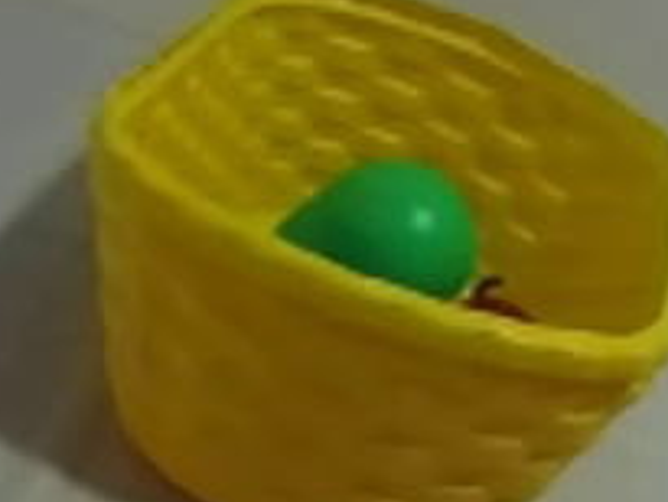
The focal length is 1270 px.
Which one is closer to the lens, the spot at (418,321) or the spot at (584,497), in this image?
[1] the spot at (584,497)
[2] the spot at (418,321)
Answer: [2] the spot at (418,321)
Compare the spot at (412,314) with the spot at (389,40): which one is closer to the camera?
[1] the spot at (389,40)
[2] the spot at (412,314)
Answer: [2] the spot at (412,314)
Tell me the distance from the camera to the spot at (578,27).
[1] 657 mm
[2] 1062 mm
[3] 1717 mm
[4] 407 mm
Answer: [1] 657 mm
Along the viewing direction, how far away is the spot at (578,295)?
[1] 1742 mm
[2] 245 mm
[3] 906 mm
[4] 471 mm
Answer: [4] 471 mm
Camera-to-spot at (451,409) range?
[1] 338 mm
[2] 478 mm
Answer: [1] 338 mm
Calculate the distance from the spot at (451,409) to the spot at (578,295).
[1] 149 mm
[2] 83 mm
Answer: [1] 149 mm
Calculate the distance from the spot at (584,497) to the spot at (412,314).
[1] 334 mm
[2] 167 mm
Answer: [2] 167 mm
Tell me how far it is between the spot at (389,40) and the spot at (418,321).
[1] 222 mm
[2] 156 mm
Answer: [1] 222 mm
